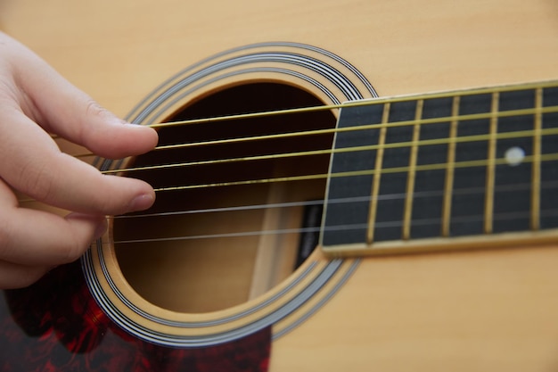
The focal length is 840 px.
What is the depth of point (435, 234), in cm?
28.7
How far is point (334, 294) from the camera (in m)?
0.293
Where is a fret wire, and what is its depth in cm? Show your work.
Pixel: (536, 162)
Endpoints: (534, 228), (539, 87)
Span in pixels = sqrt((539 - 534)^2 + (228 - 87)^2) = 141 px
Physical span ≈ 4.7 cm
Depth = focal length * physical span / span in pixels = 840 * 4.7 / 141 = 28.0 cm
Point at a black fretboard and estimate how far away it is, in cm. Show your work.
Pixel: (444, 169)
Endpoints: (326, 196), (556, 144)
Span in pixels = sqrt((556 - 326)^2 + (196 - 144)^2) = 236 px
Physical span ≈ 8.3 cm
Depth = focal length * physical span / span in pixels = 840 * 8.3 / 236 = 29.5 cm
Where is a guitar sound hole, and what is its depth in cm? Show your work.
Pixel: (229, 213)
Endpoints: (156, 304), (300, 90)
Span in pixels = sqrt((300 - 156)^2 + (304 - 90)^2) = 258 px
Physical span ≈ 11.7 cm
Depth = focal length * physical span / span in pixels = 840 * 11.7 / 258 = 38.1 cm
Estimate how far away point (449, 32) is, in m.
0.324
